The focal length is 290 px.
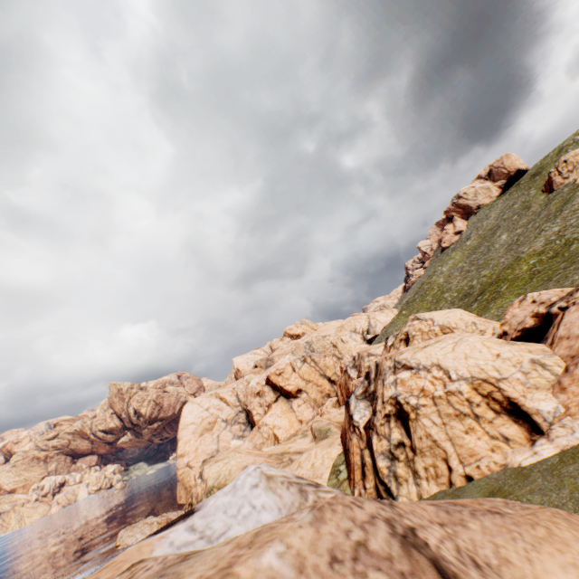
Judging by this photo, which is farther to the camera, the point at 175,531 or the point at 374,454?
the point at 374,454

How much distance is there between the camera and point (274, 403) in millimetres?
66188

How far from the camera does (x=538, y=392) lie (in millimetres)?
12055

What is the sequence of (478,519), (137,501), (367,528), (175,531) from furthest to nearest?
(137,501) > (175,531) > (478,519) > (367,528)

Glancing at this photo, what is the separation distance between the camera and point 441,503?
18.1 ft

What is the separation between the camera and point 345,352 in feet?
243

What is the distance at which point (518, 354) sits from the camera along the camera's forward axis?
1387 centimetres

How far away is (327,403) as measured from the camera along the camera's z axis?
59.7 meters

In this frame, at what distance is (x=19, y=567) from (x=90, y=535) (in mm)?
11705

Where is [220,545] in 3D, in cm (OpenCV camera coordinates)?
(-101, 373, 423)

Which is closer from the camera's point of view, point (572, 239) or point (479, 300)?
point (572, 239)

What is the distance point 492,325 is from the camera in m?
25.3

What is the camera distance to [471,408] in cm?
1312

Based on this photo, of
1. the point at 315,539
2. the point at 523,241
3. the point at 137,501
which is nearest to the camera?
the point at 315,539

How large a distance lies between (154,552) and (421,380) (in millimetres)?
13915

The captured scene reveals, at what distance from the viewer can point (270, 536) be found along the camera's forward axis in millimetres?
3795

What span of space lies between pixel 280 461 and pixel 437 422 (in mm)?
21900

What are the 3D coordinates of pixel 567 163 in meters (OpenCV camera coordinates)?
(60.84, -27.60, 63.31)

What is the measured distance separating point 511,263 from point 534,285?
15.0 meters

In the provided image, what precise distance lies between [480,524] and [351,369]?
153 ft

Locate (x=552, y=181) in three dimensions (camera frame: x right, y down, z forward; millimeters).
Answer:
(59689, -24554, 65750)

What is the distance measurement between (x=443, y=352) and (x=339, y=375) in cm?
5427

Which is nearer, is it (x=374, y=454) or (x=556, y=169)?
(x=374, y=454)
